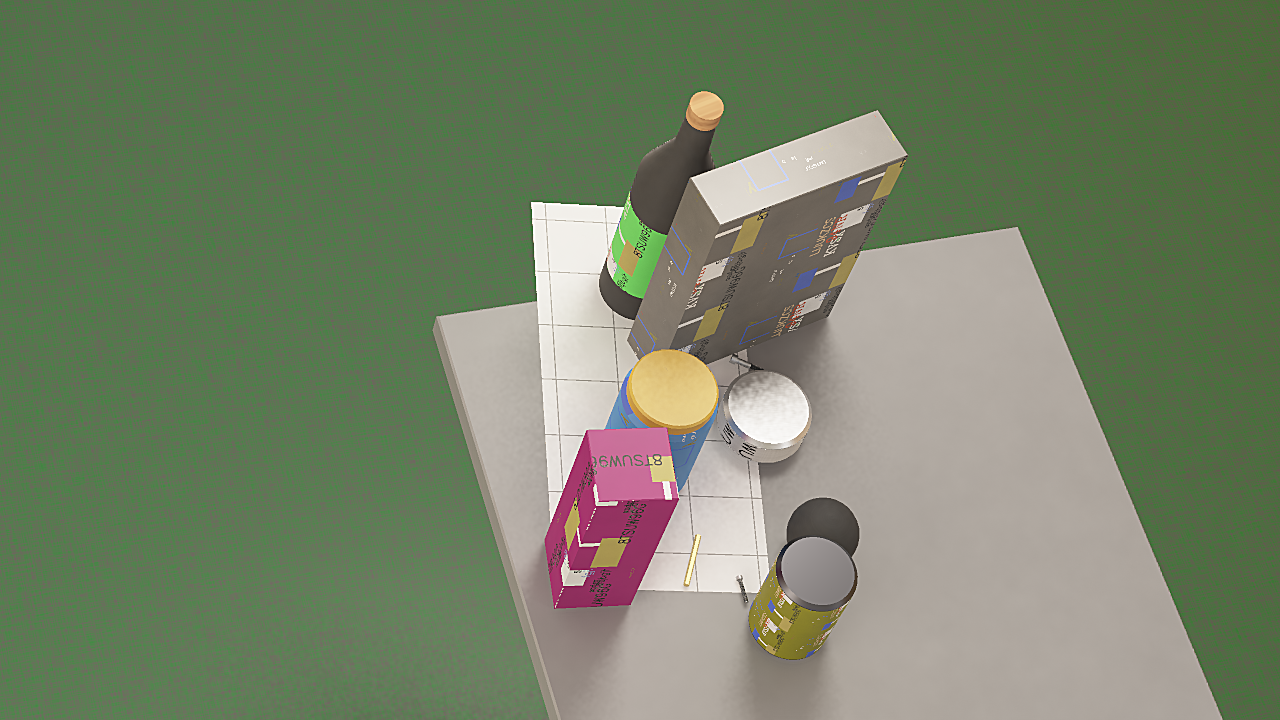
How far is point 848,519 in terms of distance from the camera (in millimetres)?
2558

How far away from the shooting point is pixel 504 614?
334.3cm

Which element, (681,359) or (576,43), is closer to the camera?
(681,359)

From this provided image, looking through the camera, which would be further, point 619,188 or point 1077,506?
point 619,188

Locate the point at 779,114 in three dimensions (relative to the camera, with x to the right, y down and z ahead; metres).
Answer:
(0.187, -0.330, 3.803)

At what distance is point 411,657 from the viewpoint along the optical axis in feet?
10.795

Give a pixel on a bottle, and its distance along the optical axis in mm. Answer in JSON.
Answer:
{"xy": [657, 205], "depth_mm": 2538}

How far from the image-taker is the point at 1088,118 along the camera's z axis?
12.821 ft

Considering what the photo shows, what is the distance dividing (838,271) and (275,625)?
0.952 meters

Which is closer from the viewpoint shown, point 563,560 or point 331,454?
point 563,560

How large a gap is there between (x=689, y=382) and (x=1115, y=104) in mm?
1603

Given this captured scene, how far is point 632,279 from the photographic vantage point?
103.96 inches

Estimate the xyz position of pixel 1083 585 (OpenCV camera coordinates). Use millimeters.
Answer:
(415, 211, 2647)

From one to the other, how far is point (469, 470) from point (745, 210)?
1.066m

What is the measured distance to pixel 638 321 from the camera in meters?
2.643

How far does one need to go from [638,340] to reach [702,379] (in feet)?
0.551

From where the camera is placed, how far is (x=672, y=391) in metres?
2.491

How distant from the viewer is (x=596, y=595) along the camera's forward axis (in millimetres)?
2510
